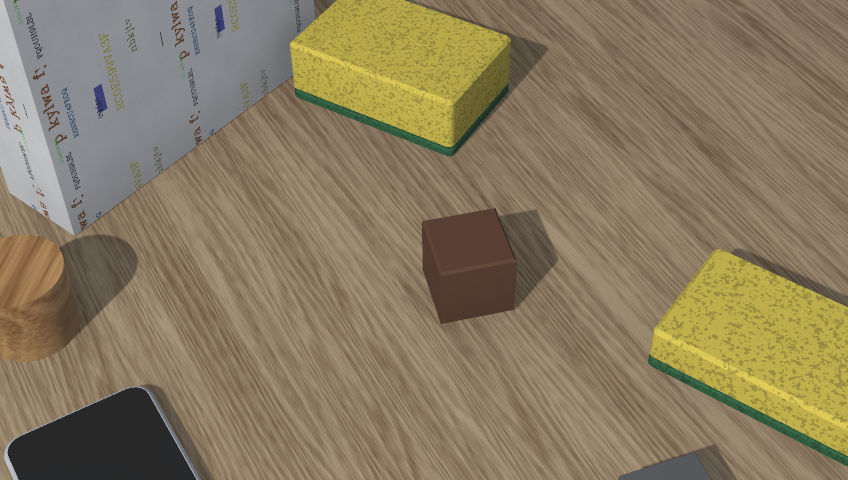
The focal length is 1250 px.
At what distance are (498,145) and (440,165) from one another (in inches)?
1.48

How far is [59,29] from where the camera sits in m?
0.60

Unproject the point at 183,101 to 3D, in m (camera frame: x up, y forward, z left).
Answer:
(0.077, 0.697, 0.134)

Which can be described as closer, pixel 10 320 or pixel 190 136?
pixel 10 320

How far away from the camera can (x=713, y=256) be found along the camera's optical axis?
2.050ft

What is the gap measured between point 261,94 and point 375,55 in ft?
0.26

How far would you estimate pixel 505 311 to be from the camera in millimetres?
636

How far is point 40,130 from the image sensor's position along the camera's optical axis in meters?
0.62

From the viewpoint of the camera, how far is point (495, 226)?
2.048ft

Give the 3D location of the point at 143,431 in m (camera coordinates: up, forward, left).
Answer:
(-0.088, 0.577, 0.129)

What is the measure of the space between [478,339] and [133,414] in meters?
0.17

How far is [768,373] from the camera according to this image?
57.3cm

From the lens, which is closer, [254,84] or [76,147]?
[76,147]

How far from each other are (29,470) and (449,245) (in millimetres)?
221

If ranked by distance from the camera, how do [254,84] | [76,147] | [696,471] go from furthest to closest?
[254,84], [76,147], [696,471]

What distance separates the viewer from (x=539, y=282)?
64.9 centimetres

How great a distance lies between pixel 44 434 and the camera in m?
0.58

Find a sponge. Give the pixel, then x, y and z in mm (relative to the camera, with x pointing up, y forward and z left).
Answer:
(402, 70), at (96, 707, 12)
